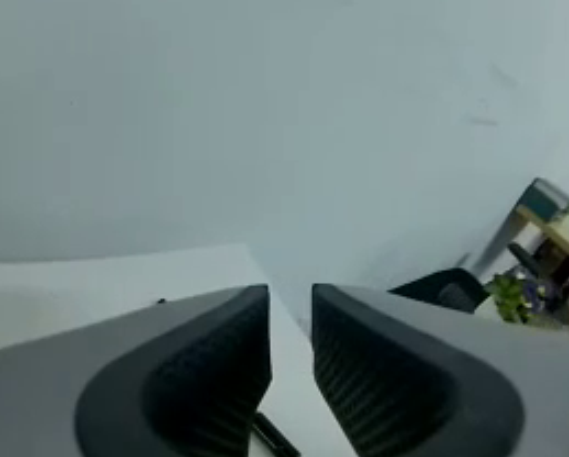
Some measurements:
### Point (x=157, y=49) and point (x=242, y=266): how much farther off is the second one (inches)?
Estimated 3.8 in.

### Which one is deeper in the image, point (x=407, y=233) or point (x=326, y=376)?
Point (x=407, y=233), it's more distant.

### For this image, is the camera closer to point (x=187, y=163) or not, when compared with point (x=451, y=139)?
yes

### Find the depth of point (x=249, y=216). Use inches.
Maybe 18.1 in.

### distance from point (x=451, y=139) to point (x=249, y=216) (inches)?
Estimated: 16.2 in.

